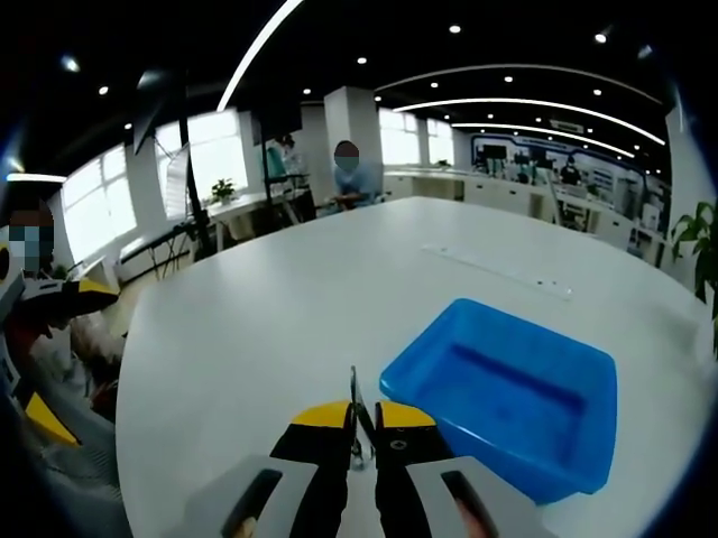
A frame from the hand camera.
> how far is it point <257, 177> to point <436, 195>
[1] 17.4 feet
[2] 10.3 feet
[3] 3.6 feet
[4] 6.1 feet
[2] 10.3 feet
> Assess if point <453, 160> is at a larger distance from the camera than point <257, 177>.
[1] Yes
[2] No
[1] Yes
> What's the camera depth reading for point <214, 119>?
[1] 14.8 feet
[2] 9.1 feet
[2] 9.1 feet
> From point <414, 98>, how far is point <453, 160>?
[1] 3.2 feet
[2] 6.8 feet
[2] 6.8 feet
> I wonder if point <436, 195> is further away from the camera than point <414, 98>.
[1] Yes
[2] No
[2] No
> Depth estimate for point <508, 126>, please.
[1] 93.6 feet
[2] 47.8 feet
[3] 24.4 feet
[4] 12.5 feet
[4] 12.5 feet
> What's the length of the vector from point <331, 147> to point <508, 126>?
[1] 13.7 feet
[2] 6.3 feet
[1] 13.7 feet
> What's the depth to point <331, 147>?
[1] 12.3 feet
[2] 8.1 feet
[1] 12.3 feet
